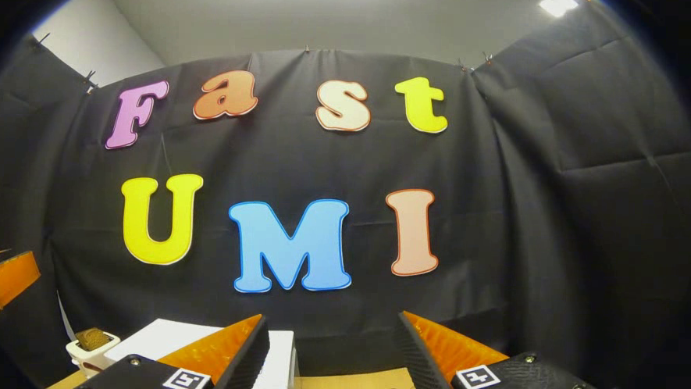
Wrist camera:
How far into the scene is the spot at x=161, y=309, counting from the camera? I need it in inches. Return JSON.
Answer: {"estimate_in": 20.2}
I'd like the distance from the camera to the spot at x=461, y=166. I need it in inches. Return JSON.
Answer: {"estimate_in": 29.6}
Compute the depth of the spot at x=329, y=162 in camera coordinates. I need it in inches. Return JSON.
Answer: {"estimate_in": 27.6}
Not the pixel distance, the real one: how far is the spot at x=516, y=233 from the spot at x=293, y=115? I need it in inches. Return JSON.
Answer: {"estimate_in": 32.2}
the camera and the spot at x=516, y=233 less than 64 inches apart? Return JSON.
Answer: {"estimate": true}
